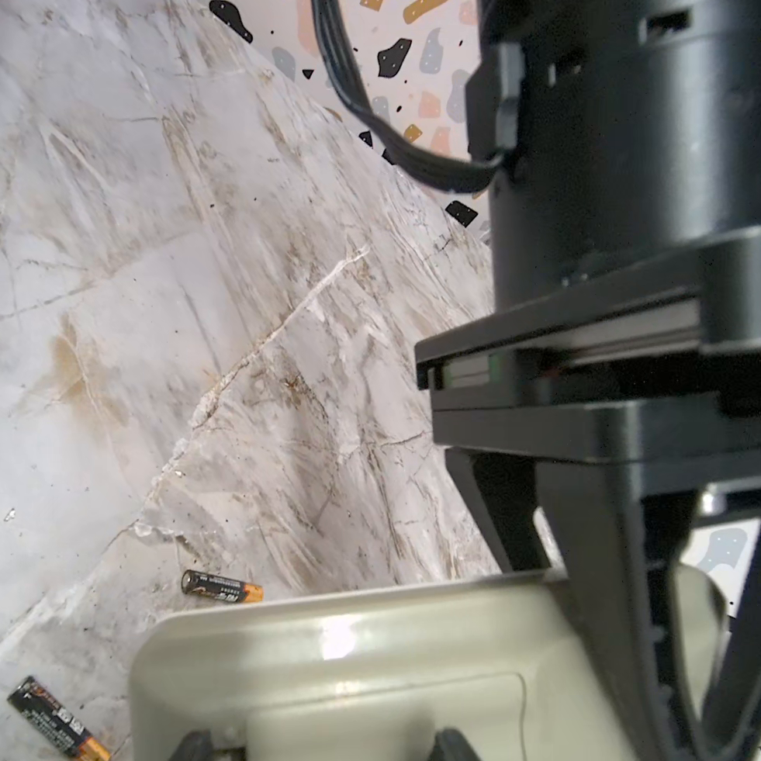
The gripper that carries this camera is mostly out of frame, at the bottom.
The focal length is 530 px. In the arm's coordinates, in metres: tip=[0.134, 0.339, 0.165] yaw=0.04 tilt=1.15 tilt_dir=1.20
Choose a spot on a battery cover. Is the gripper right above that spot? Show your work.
Battery cover: pixel (348, 725)
Going straight down, the gripper lands at: (304, 759)
Error right in the image: about 0.006 m
Error up in the image: about 0.006 m
Image right, in the arm's axes = (cos(yaw), sin(yaw)) = (cos(0.04), sin(0.04)) = (0.999, 0.040)
Image up, in the arm's axes = (-sin(yaw), cos(yaw)) = (-0.040, 0.999)
Move = error right * image right + error up * image up = 0.006 * (0.999, 0.040) + 0.006 * (-0.040, 0.999) = (0.006, 0.006) m
New position = tip + move = (0.134, 0.339) + (0.006, 0.006) = (0.140, 0.345) m
Distance to move = sqrt(0.006^2 + 0.006^2) = 0.008 m
Lined up (within 0.02 m)? 0.008 < 0.02, so yes
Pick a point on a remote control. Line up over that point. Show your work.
Remote control: pixel (355, 645)
Going straight down, the gripper lands at: (304, 759)
Error right in the image: about 0.005 m
Error up in the image: about 0.018 m
Image right, in the arm's axes = (cos(yaw), sin(yaw)) = (cos(0.04), sin(0.04)) = (0.999, 0.040)
Image up, in the arm's axes = (-sin(yaw), cos(yaw)) = (-0.040, 0.999)
Move = error right * image right + error up * image up = 0.005 * (0.999, 0.040) + 0.018 * (-0.040, 0.999) = (0.004, 0.018) m
New position = tip + move = (0.134, 0.339) + (0.004, 0.018) = (0.138, 0.357) m
Distance to move = sqrt(0.004^2 + 0.018^2) = 0.018 m
Lined up to begin with (within 0.02 m)? 0.018 < 0.02, so yes
